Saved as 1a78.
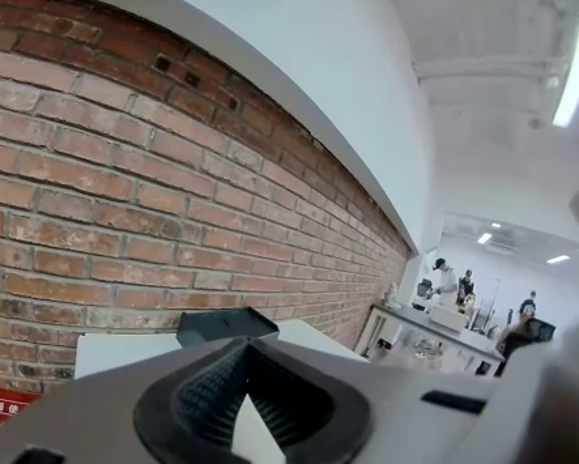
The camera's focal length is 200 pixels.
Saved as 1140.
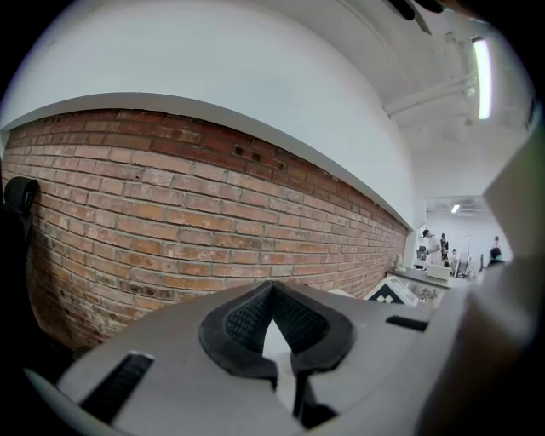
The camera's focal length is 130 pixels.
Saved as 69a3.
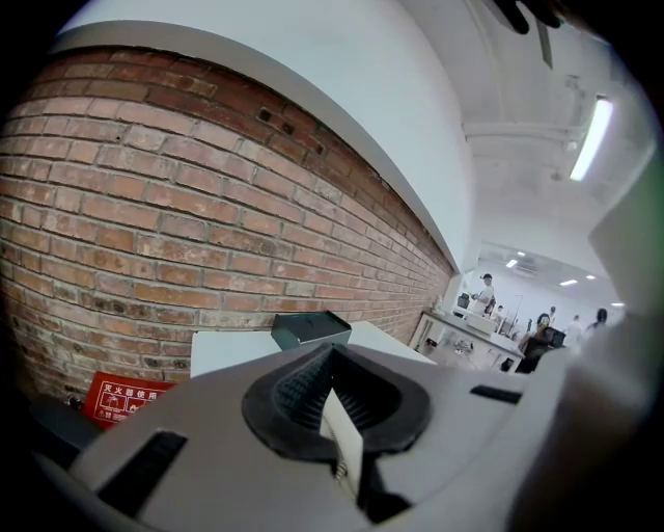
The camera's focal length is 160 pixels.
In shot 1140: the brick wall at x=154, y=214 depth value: 13.6 inches.
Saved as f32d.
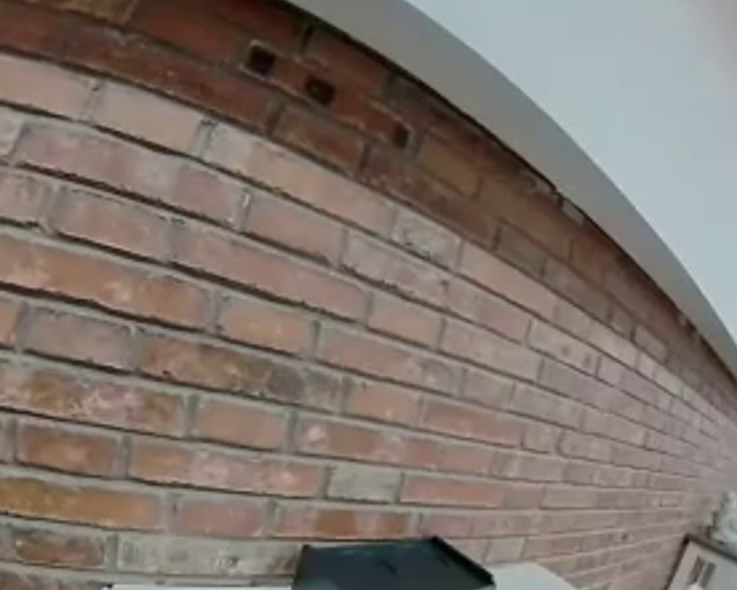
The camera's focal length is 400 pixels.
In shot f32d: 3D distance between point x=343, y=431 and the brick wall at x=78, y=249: 14.5 inches.
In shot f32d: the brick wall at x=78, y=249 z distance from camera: 14.9 inches.
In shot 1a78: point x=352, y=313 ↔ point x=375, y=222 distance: 25.9 inches.
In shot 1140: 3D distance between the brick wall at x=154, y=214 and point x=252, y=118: 17.9 inches.
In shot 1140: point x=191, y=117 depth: 14.8 inches.
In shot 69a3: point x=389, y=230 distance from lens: 31.1 inches.
